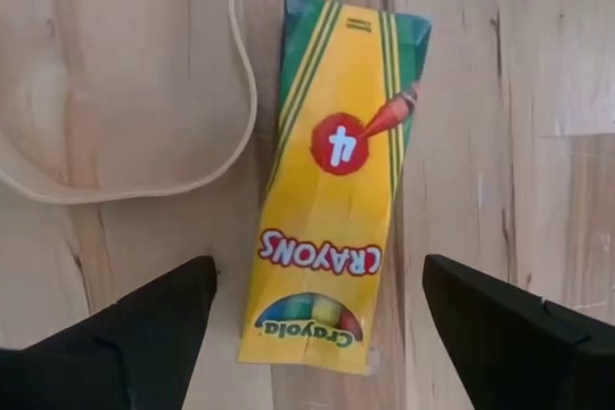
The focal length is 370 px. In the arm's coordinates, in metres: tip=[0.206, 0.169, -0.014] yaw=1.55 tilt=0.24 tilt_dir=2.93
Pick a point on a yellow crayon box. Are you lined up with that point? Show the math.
Yellow crayon box: at (331, 183)
Going straight down, the gripper lands at: (326, 266)
Error right in the image ≈ -0.002 m
Error up in the image ≈ 0.026 m
Image right, in the arm's axes = (cos(yaw), sin(yaw)) = (cos(1.55), sin(1.55)) = (0.021, 1.000)
Image up, in the arm's axes = (-sin(yaw), cos(yaw)) = (-1.000, 0.021)
Move = error right × image right + error up × image up = -0.002 × (0.021, 1.000) + 0.026 × (-1.000, 0.021) = (-0.026, -0.001) m
Goal = tip + move = (0.206, 0.169) + (-0.026, -0.001) = (0.180, 0.168) m
Distance to move = √((-0.026)² + (-0.001)²) = 0.026 m
Lined up (within 0.02 m)? 0.026 ≥ 0.02, so no
